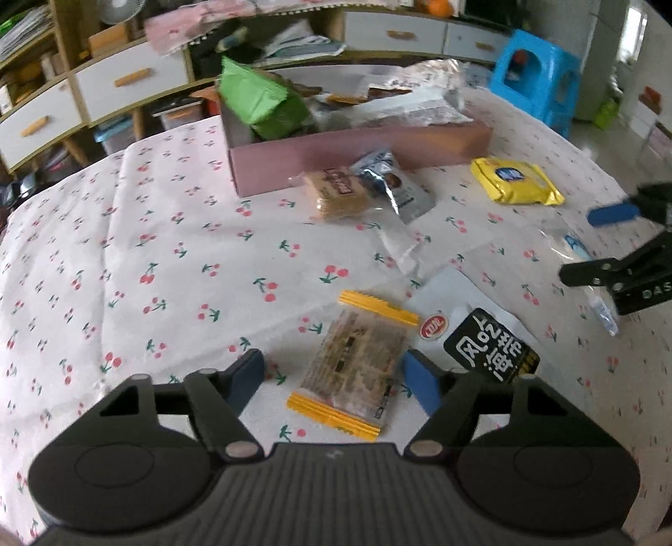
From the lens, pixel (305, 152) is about 213 mm away.
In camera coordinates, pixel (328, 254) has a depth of 196 mm.
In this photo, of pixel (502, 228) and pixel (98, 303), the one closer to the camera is pixel (98, 303).
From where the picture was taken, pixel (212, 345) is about 159 mm away.
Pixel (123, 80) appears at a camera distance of 630 mm.
